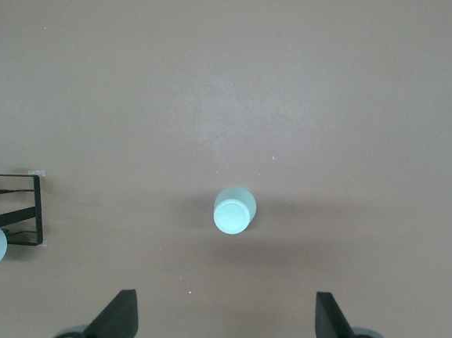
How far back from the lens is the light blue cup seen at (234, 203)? I'd estimate 46.9 cm.
